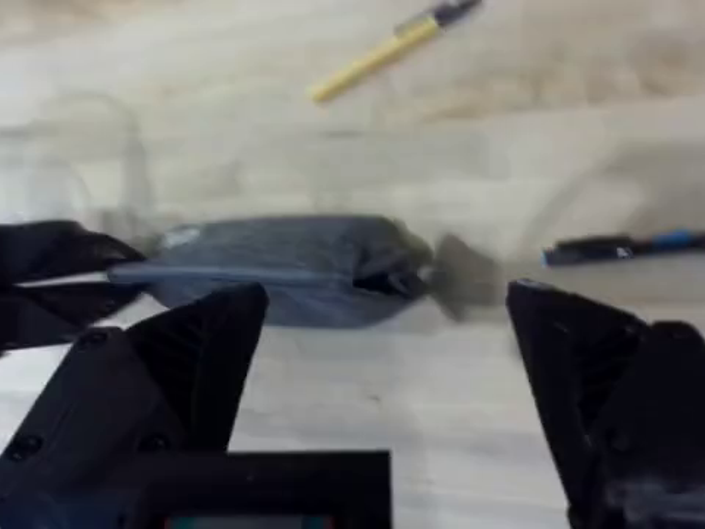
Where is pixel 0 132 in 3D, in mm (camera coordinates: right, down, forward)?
(-362, -136, 573)

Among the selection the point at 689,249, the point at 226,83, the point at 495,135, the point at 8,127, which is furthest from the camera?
the point at 8,127

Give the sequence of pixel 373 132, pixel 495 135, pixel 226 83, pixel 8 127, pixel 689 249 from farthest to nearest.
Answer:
pixel 8 127 > pixel 226 83 > pixel 373 132 > pixel 495 135 > pixel 689 249

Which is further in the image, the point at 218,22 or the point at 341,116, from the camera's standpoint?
the point at 218,22

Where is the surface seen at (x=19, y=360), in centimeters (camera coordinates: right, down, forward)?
(-34.5, 10.0, 58.0)

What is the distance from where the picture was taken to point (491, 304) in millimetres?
381

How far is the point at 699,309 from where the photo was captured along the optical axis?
1.076ft

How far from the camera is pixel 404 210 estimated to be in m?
0.40

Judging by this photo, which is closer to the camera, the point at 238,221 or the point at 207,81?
the point at 238,221

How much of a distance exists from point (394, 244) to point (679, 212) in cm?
18.4

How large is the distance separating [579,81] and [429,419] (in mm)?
263

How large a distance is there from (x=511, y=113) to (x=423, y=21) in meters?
0.09

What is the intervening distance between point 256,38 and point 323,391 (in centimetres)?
29.6

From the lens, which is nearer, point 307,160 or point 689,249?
point 689,249

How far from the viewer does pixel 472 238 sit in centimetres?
38.3

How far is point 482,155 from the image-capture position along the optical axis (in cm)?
37.7

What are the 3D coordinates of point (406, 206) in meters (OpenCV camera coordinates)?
(0.040, -0.044, 0.402)

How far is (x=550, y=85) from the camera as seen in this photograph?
1.170ft

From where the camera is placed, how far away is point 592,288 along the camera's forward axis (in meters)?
0.35

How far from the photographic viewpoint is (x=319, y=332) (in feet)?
1.44

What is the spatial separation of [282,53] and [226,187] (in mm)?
120

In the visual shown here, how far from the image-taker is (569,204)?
1.166 feet

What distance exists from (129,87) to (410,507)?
0.44m
